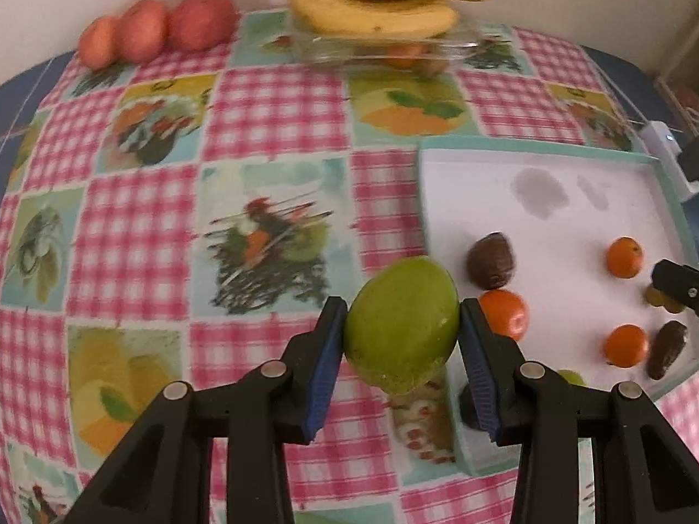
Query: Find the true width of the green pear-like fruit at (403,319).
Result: 3.5cm.
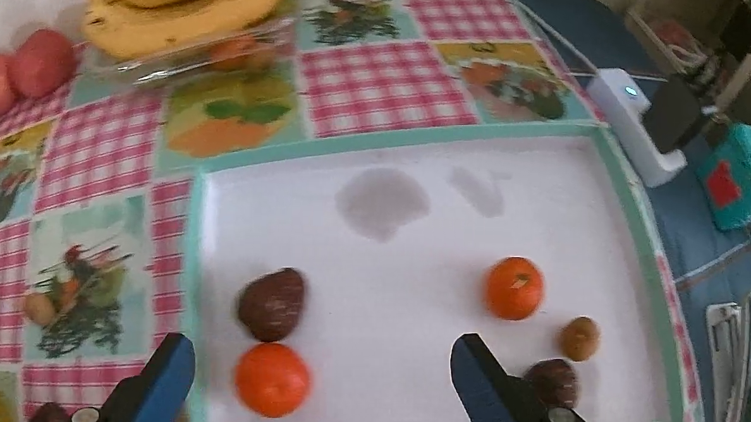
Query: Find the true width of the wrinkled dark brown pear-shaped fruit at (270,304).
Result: 4.0cm.
